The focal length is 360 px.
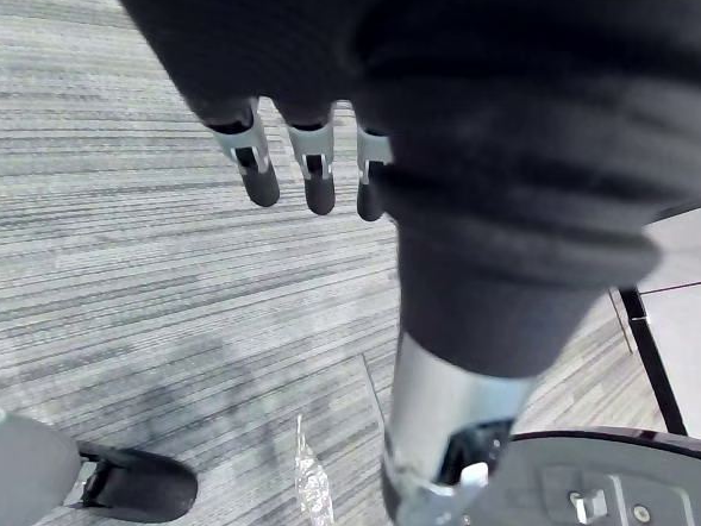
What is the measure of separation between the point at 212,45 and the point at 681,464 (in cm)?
21.0

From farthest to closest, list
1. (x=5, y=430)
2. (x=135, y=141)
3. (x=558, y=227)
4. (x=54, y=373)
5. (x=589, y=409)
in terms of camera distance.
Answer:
(x=589, y=409)
(x=135, y=141)
(x=54, y=373)
(x=5, y=430)
(x=558, y=227)

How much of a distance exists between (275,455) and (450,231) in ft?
1.654

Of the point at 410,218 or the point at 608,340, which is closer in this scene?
the point at 410,218

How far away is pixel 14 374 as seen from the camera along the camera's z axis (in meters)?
0.386

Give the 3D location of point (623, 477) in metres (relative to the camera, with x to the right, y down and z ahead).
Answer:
(0.119, 0.094, 0.150)

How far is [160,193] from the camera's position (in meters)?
0.490

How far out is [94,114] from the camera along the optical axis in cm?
47.7

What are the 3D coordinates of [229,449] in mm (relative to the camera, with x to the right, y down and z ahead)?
(-152, 234, 453)

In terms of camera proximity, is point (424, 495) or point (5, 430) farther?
point (5, 430)

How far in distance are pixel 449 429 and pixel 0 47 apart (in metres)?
0.650

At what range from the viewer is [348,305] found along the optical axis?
1.906 ft

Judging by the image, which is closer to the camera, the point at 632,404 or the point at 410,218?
the point at 410,218

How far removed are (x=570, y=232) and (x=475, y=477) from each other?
0.231 ft

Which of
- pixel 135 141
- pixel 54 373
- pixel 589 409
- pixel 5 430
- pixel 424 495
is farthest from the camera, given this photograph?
pixel 589 409

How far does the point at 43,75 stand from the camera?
462 millimetres

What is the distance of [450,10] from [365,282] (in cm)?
56.8

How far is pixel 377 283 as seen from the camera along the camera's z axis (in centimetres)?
62.0

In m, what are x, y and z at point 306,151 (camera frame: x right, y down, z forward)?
(-0.016, -0.041, 0.136)

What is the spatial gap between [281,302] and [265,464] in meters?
0.213

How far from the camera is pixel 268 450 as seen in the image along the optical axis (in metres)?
0.473

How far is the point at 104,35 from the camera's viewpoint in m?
0.506

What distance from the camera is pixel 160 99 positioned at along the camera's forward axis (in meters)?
0.520
